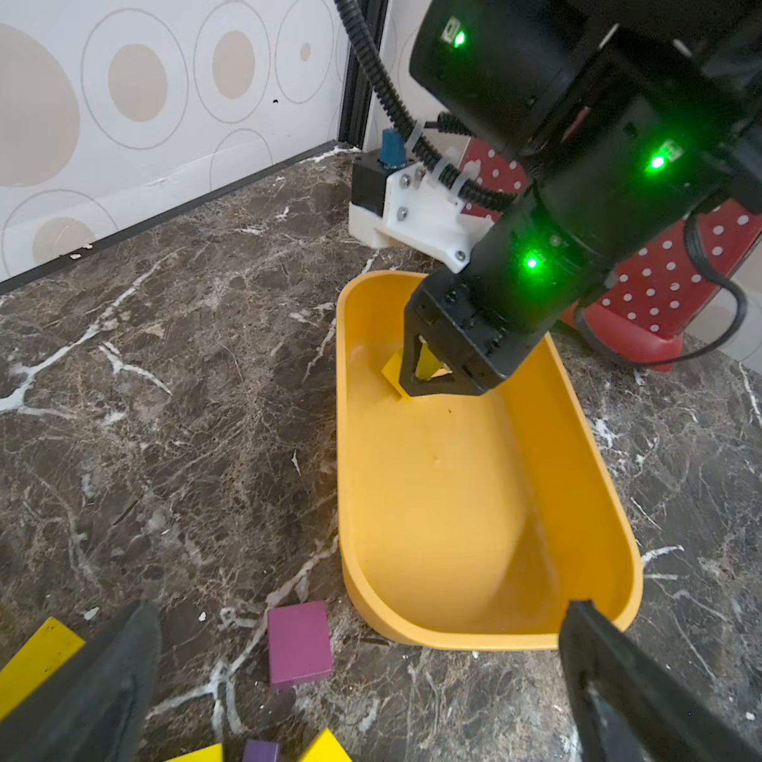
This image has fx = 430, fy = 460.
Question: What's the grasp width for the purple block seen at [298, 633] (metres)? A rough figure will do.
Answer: 0.03 m, roughly.

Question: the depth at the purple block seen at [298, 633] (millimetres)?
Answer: Around 211 mm.

